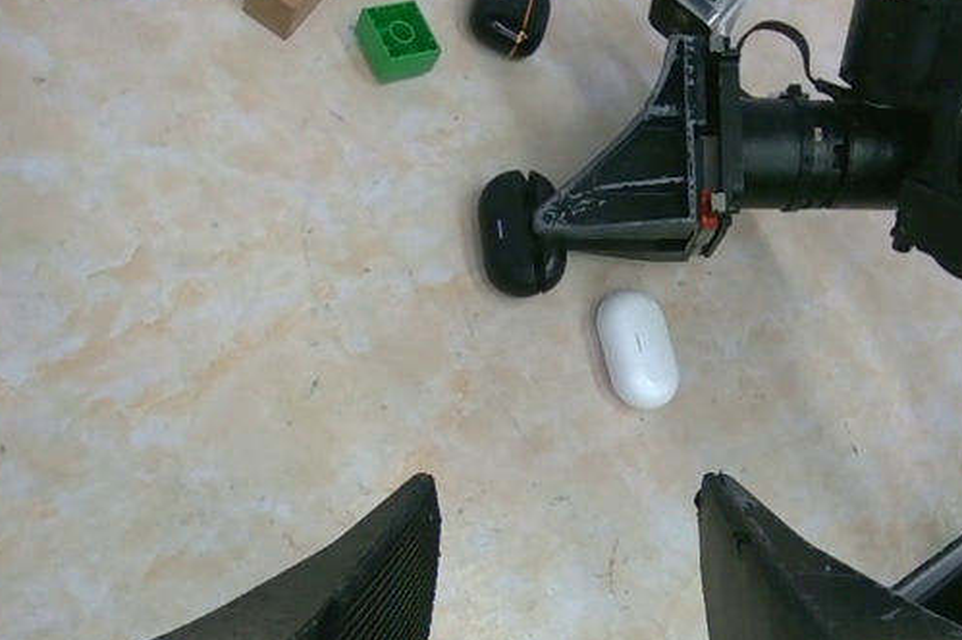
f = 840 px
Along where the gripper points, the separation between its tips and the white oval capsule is 0.23 meters.
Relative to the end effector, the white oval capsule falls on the right.
